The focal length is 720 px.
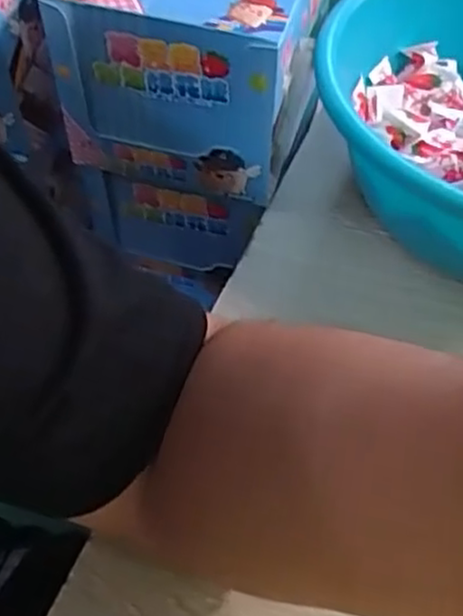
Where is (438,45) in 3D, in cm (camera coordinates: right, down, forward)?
(15.9, -20.2, 53.3)

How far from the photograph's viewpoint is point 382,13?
49.6 cm

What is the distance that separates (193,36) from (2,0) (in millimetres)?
128

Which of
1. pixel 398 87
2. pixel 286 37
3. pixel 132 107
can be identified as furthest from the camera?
pixel 398 87

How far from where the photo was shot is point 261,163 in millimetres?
454

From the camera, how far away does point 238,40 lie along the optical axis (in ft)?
1.27

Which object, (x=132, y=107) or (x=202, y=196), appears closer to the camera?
(x=132, y=107)

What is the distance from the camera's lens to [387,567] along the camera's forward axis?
188 millimetres

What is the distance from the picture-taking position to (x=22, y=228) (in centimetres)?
26.8

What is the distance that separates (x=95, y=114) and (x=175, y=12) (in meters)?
0.10

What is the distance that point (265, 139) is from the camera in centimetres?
43.6

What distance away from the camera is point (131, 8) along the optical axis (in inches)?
15.62

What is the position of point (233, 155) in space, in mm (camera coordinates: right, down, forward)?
(1, -98, 454)

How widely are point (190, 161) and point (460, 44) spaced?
0.24m

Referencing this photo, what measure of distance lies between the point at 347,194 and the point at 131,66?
171 mm

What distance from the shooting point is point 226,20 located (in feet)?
1.27

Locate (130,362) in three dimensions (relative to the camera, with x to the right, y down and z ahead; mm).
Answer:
(-39, 21, 283)

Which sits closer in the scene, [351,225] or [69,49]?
[69,49]

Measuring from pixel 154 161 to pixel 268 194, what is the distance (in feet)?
0.26

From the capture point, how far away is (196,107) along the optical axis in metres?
0.43

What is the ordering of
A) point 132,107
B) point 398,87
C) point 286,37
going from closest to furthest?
point 286,37 → point 132,107 → point 398,87

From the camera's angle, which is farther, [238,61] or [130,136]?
[130,136]
